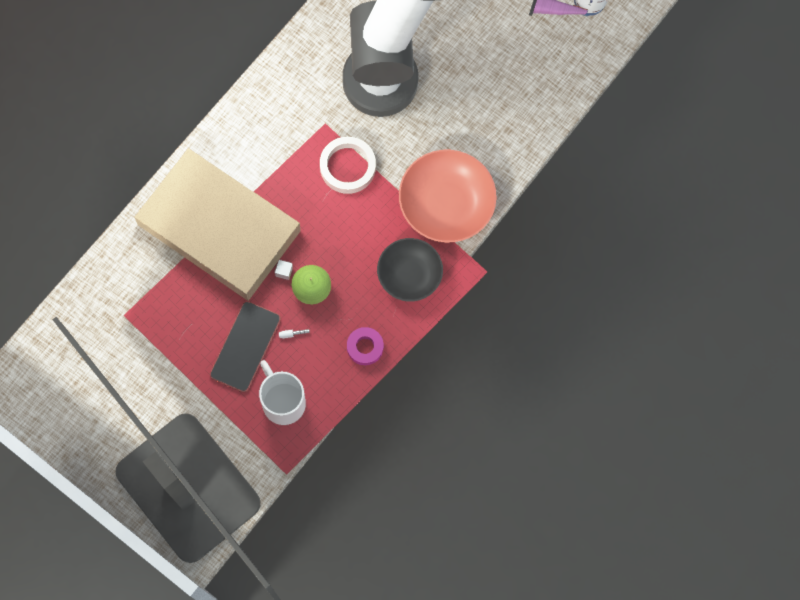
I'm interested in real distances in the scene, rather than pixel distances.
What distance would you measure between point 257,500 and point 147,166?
1.111m

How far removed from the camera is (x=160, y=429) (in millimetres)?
2642

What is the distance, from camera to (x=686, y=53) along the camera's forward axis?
3564mm

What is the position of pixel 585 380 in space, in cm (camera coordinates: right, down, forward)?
(40.9, 17.7, 335.6)

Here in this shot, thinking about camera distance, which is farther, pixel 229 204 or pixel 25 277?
pixel 25 277

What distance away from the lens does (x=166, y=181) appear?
271.7 centimetres

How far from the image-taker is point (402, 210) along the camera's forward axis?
2.724 metres

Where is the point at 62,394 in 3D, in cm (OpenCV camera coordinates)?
(-59.0, 16.5, 266.2)

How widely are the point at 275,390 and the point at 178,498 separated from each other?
28.5 centimetres

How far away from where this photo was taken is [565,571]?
3248 millimetres

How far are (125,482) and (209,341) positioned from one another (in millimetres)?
286

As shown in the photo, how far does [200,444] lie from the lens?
263.6 cm

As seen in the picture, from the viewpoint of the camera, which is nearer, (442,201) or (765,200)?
(442,201)

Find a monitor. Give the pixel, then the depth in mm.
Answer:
(198, 469), 2625 mm

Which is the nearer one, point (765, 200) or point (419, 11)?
point (419, 11)

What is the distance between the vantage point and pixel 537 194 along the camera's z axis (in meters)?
3.464

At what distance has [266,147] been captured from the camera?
2790 millimetres

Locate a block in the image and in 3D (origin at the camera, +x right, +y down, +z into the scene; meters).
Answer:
(284, 270), at (-0.205, -0.052, 2.705)

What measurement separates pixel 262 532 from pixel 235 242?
0.819 m
